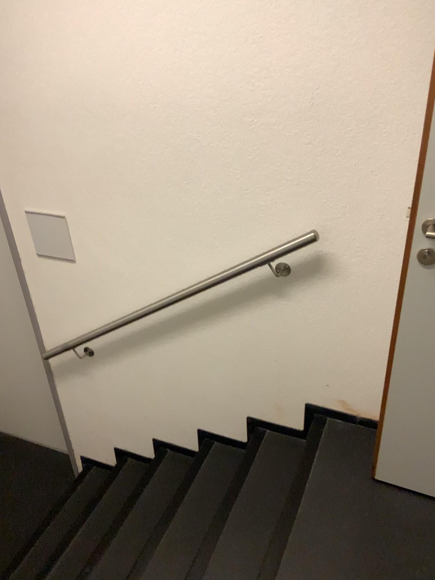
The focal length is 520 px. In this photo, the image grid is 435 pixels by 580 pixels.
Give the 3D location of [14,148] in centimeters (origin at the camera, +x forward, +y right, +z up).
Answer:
(216, -84, 59)

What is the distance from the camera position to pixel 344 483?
1.91 meters

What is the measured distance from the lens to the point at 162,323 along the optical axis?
2337mm

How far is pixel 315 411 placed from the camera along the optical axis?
7.31ft

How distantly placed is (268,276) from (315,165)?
0.47m

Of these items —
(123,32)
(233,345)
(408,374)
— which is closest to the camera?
(408,374)

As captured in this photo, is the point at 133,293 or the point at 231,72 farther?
the point at 133,293

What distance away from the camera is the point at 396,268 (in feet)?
5.60

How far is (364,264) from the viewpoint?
181 centimetres

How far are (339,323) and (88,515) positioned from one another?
1.66 metres

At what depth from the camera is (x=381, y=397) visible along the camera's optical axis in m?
1.76

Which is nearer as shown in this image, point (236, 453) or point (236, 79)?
point (236, 79)

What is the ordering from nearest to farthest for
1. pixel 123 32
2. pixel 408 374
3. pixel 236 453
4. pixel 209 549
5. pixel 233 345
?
pixel 408 374 → pixel 123 32 → pixel 209 549 → pixel 233 345 → pixel 236 453

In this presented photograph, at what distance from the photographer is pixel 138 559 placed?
2.09 meters

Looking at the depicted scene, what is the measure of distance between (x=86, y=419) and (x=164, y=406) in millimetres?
596

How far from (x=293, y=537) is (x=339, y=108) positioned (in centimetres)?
138

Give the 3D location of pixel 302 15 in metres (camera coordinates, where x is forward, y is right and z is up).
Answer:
(1.50, 0.24, 0.78)

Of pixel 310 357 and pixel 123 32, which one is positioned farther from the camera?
pixel 310 357

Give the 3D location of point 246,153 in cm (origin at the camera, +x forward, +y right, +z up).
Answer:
(177, 10, 46)

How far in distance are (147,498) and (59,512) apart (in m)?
0.67

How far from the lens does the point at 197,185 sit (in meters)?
1.91

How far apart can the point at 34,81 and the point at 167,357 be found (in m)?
1.28

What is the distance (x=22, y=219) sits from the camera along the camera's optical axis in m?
2.34
